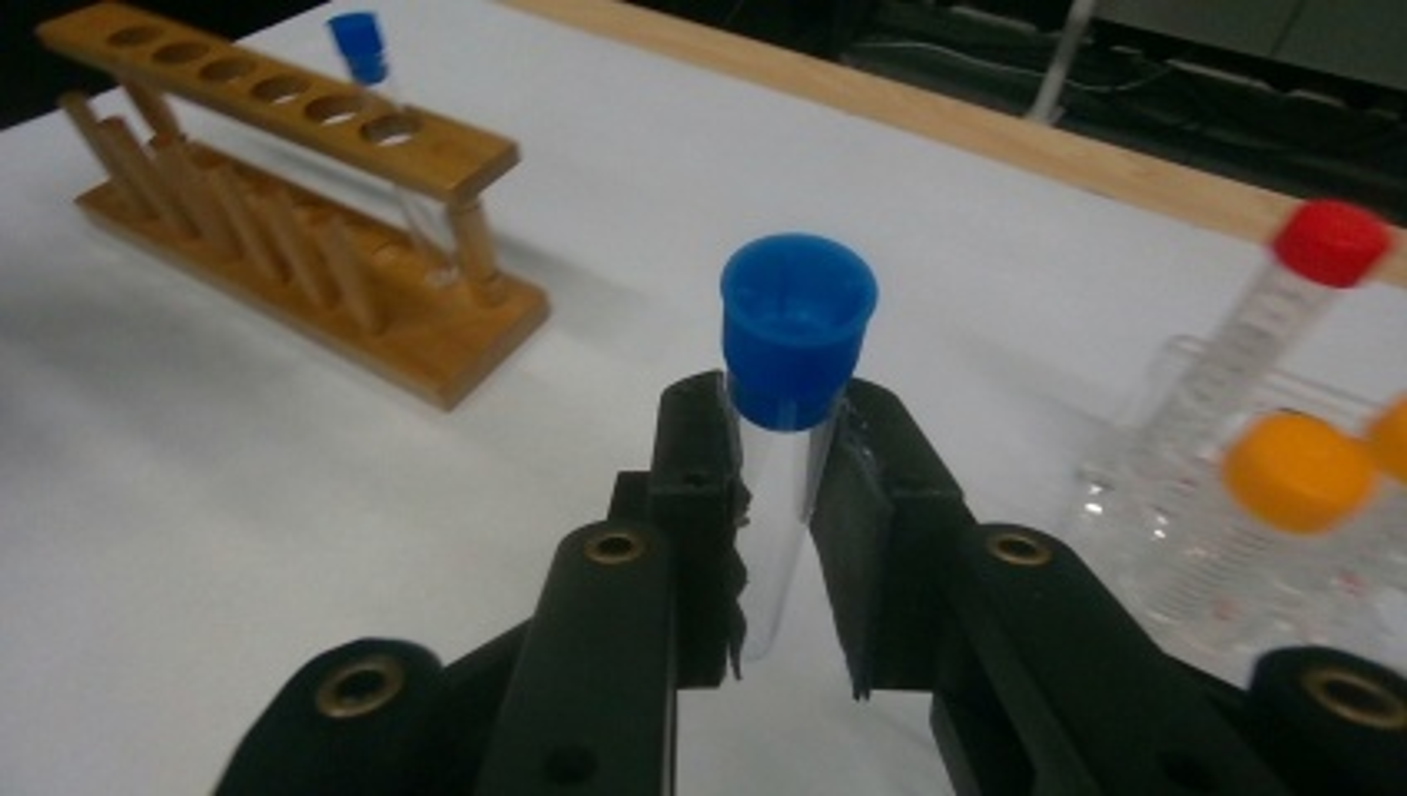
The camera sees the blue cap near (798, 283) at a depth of 6.5 cm.
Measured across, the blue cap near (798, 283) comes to 1.2 cm.
